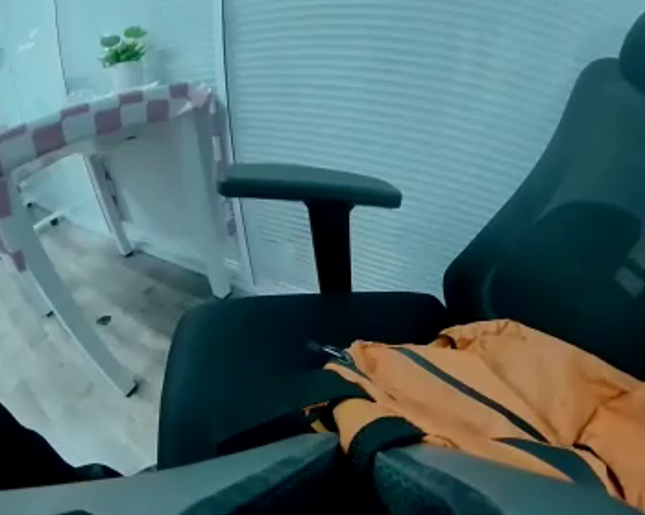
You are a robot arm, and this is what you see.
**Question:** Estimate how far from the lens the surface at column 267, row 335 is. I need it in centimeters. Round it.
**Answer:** Estimated at 37cm.

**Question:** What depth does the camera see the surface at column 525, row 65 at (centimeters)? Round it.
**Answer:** I'd say 42cm.

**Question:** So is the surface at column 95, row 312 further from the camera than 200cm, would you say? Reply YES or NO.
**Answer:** NO

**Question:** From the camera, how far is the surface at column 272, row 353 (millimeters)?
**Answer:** 348mm.

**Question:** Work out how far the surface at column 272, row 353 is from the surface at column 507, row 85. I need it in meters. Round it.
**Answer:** Straight line: 0.66m.

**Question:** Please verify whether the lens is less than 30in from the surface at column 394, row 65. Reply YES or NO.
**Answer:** YES

